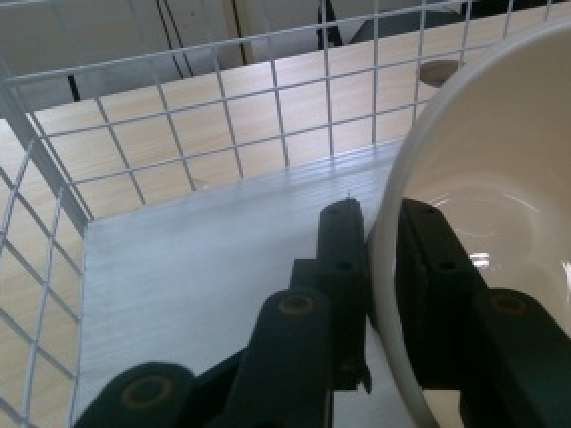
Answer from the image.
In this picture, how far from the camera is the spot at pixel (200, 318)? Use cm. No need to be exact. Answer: about 17 cm
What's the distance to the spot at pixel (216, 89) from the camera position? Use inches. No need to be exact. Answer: about 13 in
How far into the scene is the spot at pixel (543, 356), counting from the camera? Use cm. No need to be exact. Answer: about 6 cm
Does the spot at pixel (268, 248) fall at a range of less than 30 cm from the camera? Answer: yes
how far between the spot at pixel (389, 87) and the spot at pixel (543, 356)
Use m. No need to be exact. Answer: about 0.27 m
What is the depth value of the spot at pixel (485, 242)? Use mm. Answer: about 154 mm
